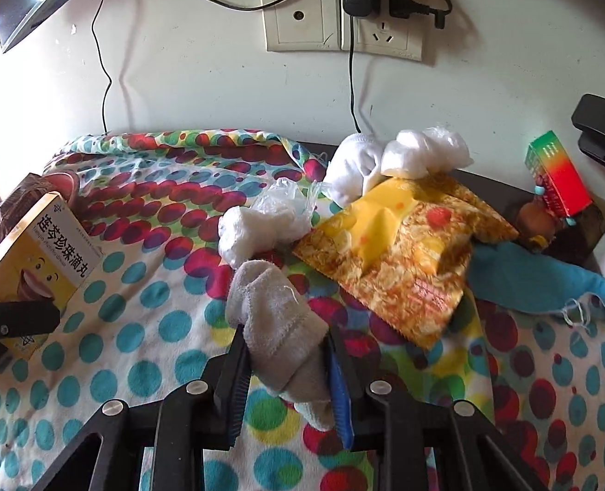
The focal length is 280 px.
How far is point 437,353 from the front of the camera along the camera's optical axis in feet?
0.49

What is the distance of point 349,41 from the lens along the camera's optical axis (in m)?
0.24

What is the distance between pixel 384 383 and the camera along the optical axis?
78 millimetres

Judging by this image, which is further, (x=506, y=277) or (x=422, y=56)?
(x=422, y=56)

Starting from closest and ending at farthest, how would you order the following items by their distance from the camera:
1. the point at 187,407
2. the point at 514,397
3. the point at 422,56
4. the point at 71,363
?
the point at 187,407
the point at 514,397
the point at 71,363
the point at 422,56

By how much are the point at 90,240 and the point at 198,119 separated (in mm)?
298

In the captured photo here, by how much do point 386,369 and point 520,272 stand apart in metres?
0.14

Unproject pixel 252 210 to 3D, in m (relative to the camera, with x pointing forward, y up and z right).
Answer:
(0.191, 0.024, -0.034)

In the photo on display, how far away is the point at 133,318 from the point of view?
0.565ft

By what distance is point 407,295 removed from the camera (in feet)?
0.51

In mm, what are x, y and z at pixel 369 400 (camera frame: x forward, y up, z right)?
(72, -45, 20)

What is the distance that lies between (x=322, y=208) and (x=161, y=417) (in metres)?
0.21

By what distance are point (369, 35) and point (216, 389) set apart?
31.4 centimetres

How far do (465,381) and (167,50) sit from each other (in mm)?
470

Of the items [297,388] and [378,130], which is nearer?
[297,388]

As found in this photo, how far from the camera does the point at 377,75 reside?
0.26 m

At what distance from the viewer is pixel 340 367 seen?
0.288 feet

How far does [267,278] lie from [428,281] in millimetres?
92

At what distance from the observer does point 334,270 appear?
0.629 feet

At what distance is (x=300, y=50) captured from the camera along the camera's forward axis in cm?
26.4

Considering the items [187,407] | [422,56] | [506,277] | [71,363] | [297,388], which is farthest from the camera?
[422,56]

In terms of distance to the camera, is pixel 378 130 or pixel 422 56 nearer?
pixel 422 56

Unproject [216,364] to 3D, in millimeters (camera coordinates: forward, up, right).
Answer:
(88, -41, -29)
